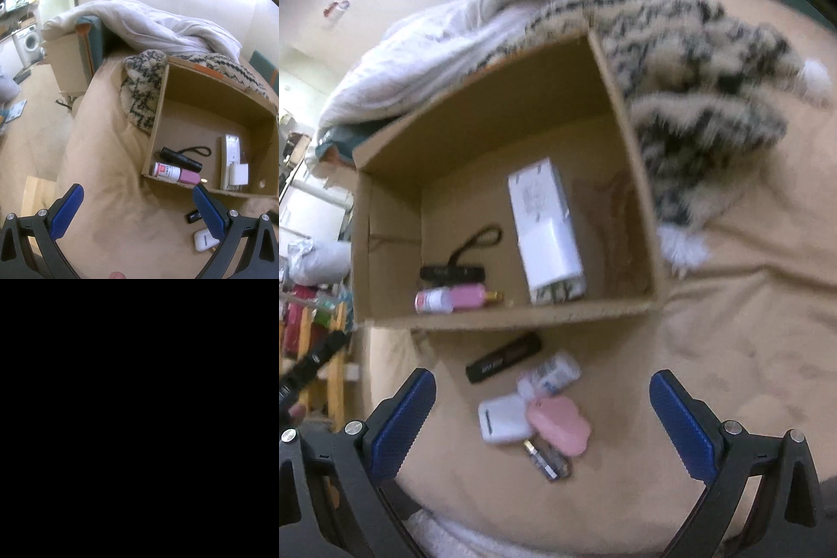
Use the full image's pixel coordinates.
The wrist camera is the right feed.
> The spot at pixel x=556, y=161 vs the white case seen at x=500, y=418: is the first one farther from the camera? Answer yes or no.
Yes
> closer to camera: the spot at pixel x=622, y=417 or the spot at pixel x=564, y=347?
The spot at pixel x=622, y=417
> Tell me if the spot at pixel x=464, y=404 is beyond 45 cm from the camera. Answer yes or no.
No
> Next, the distance between the spot at pixel x=479, y=99 and the spot at pixel x=622, y=417.
Approximately 28.0 cm
